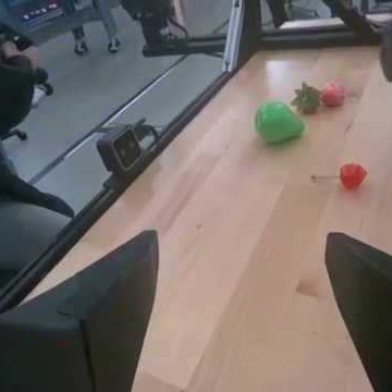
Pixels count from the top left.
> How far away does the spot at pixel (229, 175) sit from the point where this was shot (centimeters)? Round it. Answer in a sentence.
From where the picture was taken, the spot at pixel (229, 175) is about 41 cm away.
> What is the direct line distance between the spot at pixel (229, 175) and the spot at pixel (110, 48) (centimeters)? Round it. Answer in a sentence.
The Euclidean distance from the spot at pixel (229, 175) to the spot at pixel (110, 48) measures 452 cm.
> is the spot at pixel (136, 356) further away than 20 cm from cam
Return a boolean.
False
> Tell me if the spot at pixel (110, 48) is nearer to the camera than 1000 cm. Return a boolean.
True
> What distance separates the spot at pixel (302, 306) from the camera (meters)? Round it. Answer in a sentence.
The range from the camera to the spot at pixel (302, 306) is 0.26 m.
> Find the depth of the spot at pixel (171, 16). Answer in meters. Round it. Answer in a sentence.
The camera sees the spot at pixel (171, 16) at a depth of 0.83 m.
